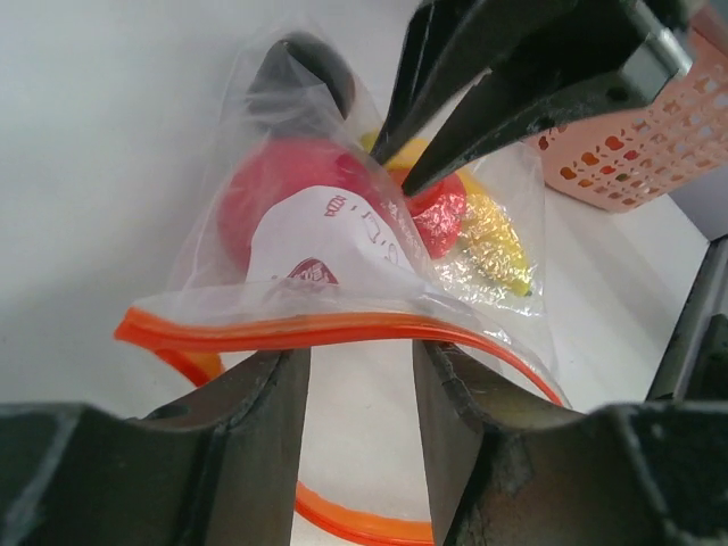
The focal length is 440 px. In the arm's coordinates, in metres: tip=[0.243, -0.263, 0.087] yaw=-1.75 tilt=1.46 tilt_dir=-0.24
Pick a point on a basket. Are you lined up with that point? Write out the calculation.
Basket: at (620, 159)
Where the gripper would land if lowered straight down: (360, 329)
Gap right in the image ≈ 0.260 m
Gap up in the image ≈ 0.222 m
Image right, in the arm's axes = (cos(yaw), sin(yaw)) = (cos(-1.75), sin(-1.75)) = (-0.178, -0.984)
Image up, in the arm's axes = (-sin(yaw), cos(yaw)) = (0.984, -0.178)
Move = gap right × image right + gap up × image up = 0.260 × (-0.178, -0.984) + 0.222 × (0.984, -0.178) = (0.172, -0.295) m
Goal = tip + move = (0.243, -0.263) + (0.172, -0.295) = (0.415, -0.558) m
Length of the move = √(0.172² + (-0.295)²) = 0.341 m
Lined up (within 0.02 m)? 0.341 ≥ 0.02, so no
